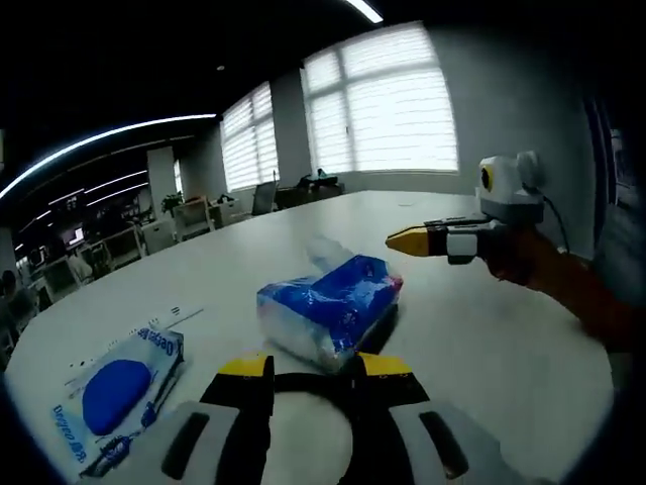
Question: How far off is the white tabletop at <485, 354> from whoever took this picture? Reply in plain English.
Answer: Approximately 14.0 centimeters.

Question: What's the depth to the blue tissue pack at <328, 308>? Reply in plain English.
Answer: That's 15.9 centimeters.

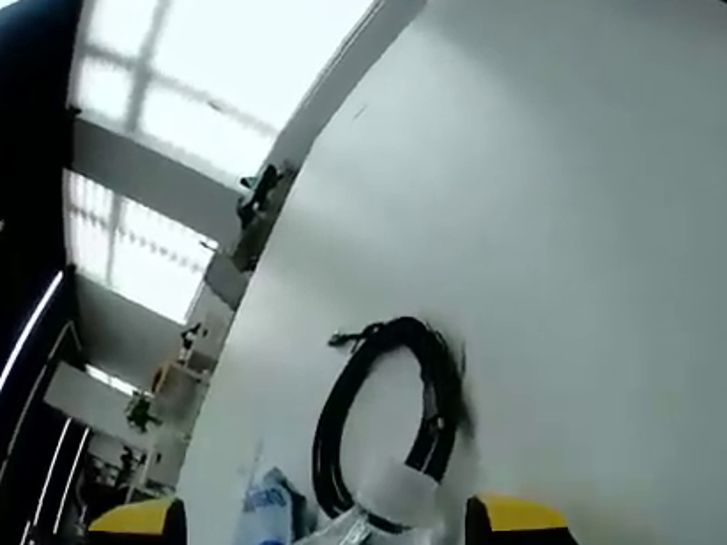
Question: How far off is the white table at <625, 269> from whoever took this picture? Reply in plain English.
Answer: Approximately 13.3 centimeters.

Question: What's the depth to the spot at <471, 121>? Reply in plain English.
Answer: That's 34.4 centimeters.

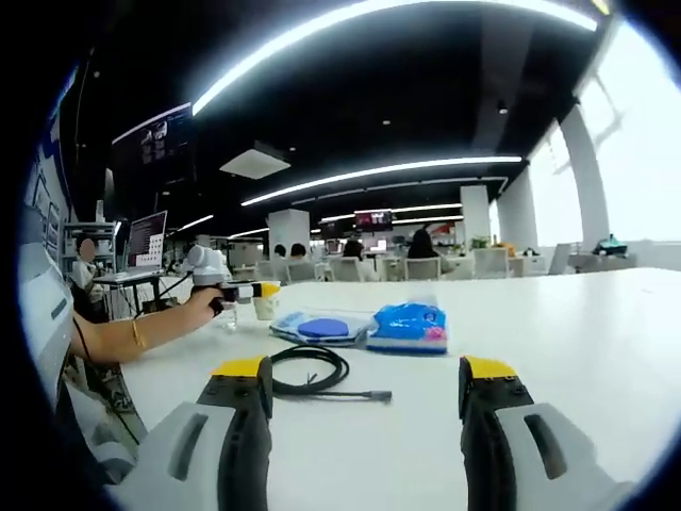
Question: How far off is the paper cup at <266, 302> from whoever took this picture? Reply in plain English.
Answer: Approximately 45.5 centimeters.

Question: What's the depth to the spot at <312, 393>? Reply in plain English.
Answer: That's 22.1 centimeters.

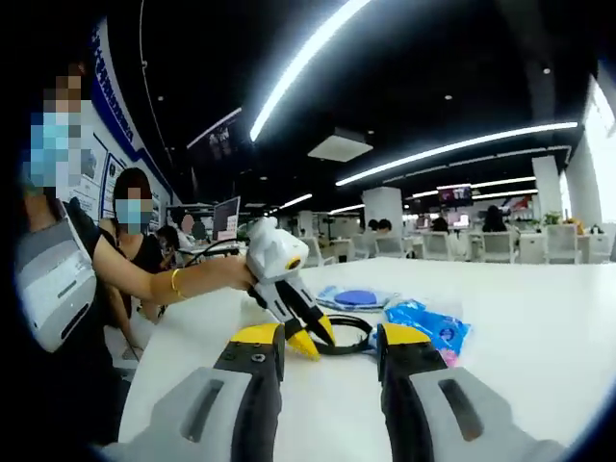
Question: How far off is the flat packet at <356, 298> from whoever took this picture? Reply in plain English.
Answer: Approximately 48.4 centimeters.

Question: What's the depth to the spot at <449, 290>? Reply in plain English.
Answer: That's 49.1 centimeters.

